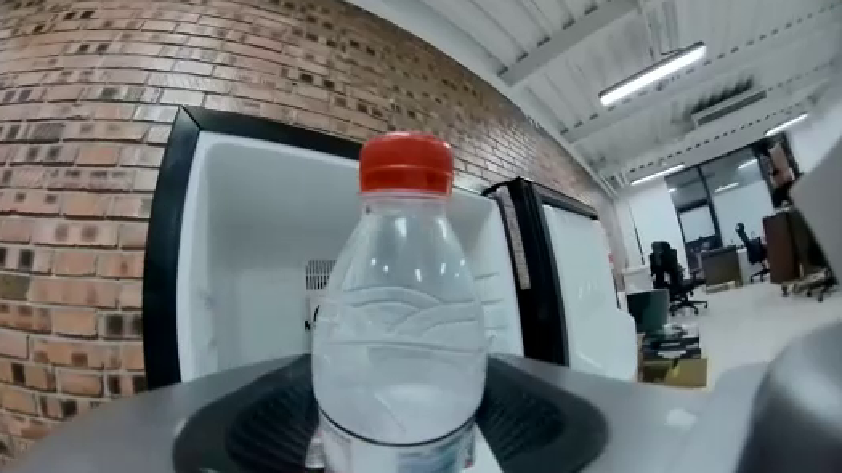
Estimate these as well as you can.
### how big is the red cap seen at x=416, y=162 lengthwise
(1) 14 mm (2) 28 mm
(2)

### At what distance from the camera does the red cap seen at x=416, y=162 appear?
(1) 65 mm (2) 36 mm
(1)

